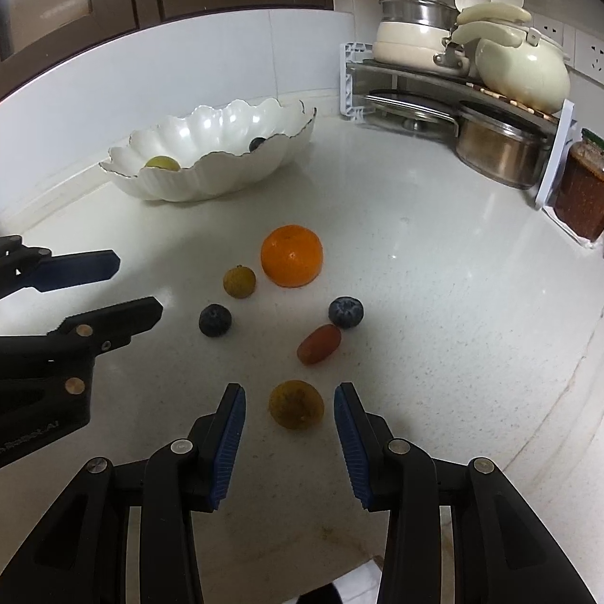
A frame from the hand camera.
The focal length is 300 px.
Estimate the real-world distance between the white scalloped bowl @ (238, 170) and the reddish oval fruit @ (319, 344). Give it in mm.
About 191 mm apart.
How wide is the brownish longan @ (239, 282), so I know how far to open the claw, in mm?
I'd estimate 24 mm.
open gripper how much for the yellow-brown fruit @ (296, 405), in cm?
2.7 cm or so.
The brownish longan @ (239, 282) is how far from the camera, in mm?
Maybe 201 mm.
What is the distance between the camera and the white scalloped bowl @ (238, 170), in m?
Roughly 0.258 m.
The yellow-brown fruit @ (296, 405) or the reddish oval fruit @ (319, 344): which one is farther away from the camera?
That would be the reddish oval fruit.
